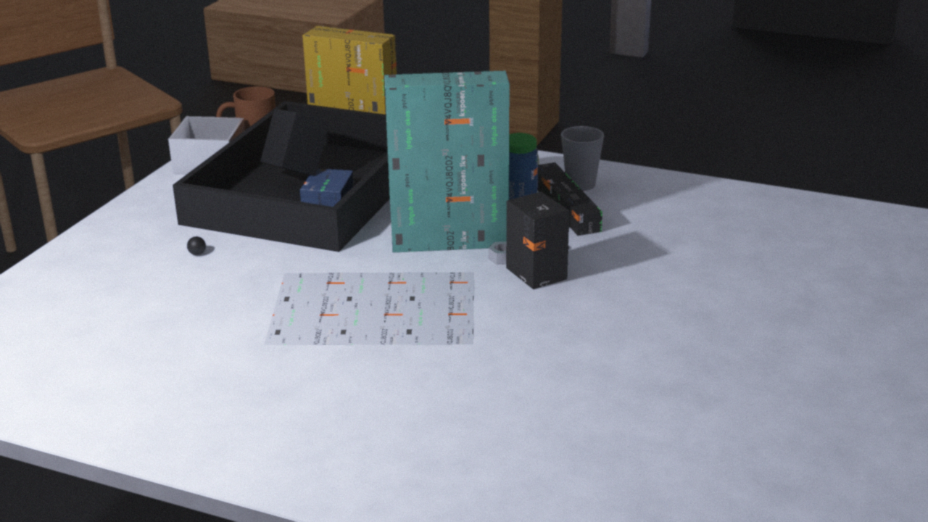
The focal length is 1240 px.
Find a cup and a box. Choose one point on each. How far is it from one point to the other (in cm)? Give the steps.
Cup: pixel (582, 154), depth ~ 215.6 cm
Box: pixel (537, 240), depth ~ 185.5 cm
Offset across the image ~ 18.1 cm
Depth offset = 215.6 - 185.5 = 30.1 cm
Straight-line distance = sqrt(offset across the image**2 + depth offset**2) = sqrt(18.1**2 + 30.1**2) = 35.1 cm
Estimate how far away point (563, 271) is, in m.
1.91
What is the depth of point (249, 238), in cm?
205.2
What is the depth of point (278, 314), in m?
1.84
